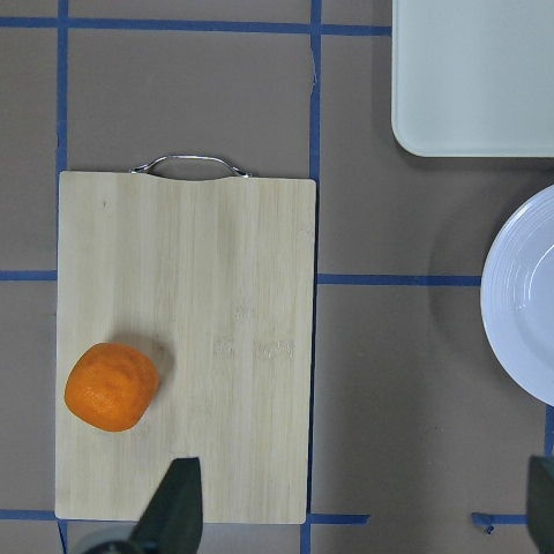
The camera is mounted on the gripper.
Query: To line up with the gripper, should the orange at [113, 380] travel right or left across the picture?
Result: Right.
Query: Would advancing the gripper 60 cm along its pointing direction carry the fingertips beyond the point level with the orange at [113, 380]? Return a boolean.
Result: True
